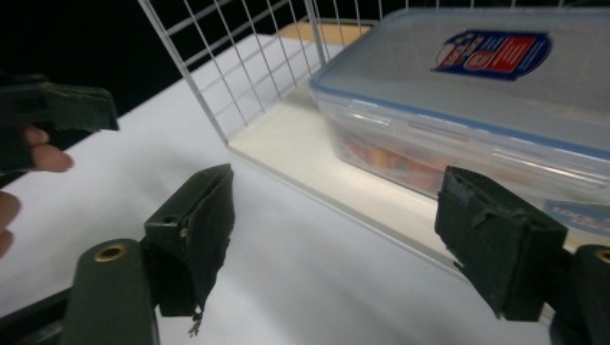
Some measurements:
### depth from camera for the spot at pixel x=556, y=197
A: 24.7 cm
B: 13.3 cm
B: 13.3 cm

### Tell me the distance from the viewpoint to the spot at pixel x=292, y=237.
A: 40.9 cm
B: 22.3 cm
B: 22.3 cm

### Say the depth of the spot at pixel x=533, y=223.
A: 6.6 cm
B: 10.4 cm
A: 6.6 cm

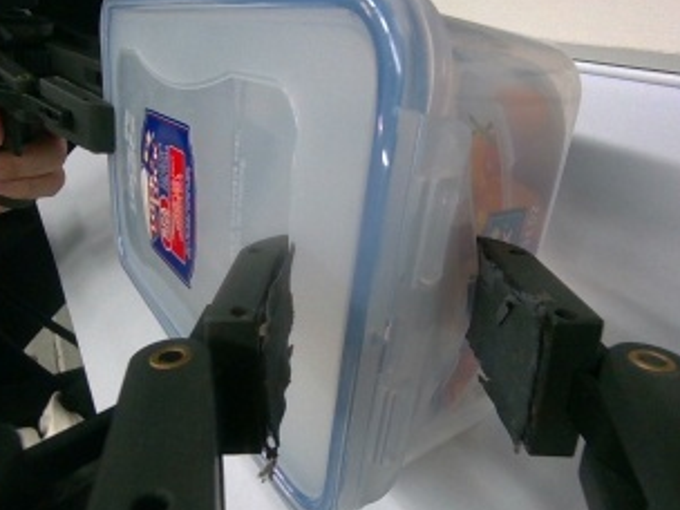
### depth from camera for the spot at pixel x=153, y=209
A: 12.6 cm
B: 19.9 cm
B: 19.9 cm

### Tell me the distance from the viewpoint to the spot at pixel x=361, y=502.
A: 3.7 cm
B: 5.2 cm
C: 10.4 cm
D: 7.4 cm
C: 10.4 cm

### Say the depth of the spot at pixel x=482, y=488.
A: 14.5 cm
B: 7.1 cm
A: 14.5 cm

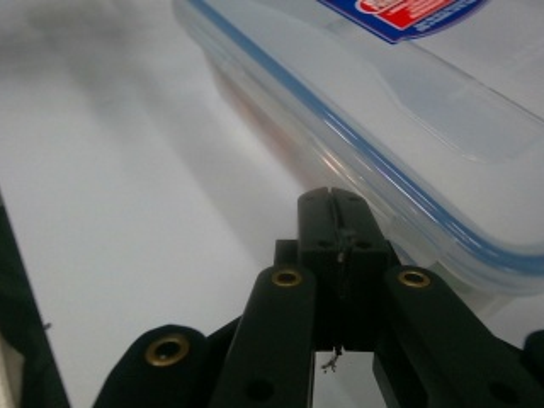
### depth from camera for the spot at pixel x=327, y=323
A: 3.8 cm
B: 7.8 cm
B: 7.8 cm

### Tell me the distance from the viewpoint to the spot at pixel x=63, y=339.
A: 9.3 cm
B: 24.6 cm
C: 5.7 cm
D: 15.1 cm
D: 15.1 cm

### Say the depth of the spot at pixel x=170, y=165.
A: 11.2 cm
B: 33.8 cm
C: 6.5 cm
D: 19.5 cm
D: 19.5 cm

